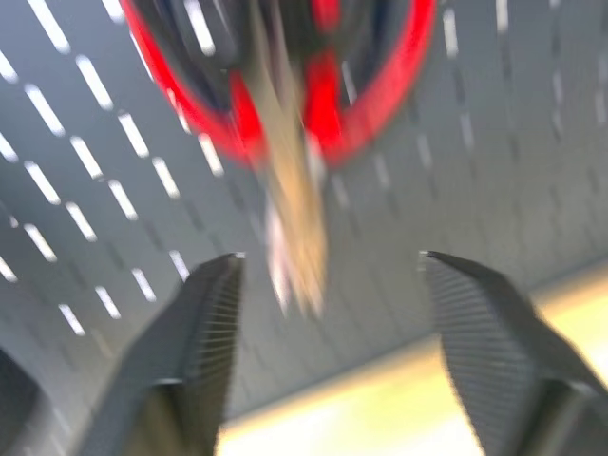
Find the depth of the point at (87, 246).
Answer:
18.3 cm.
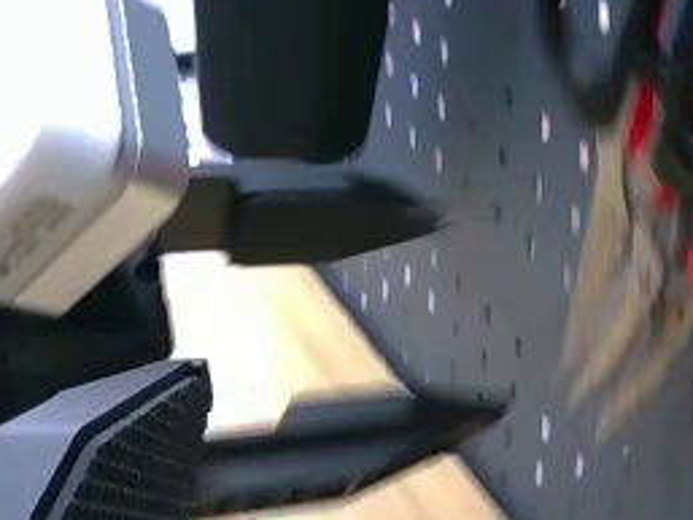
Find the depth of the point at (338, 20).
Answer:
33.5 cm.
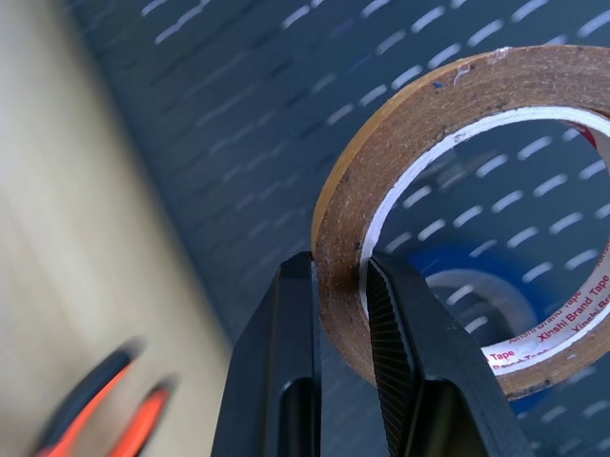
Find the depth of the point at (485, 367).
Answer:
6.1 cm.
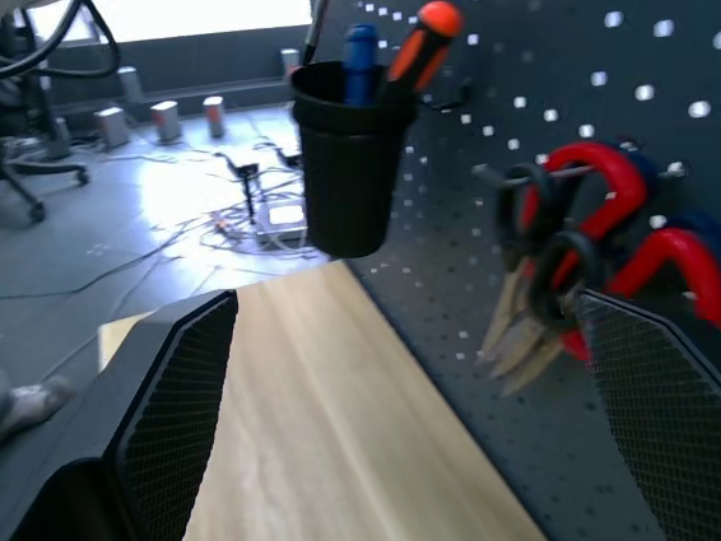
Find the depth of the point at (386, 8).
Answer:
36.3 cm.
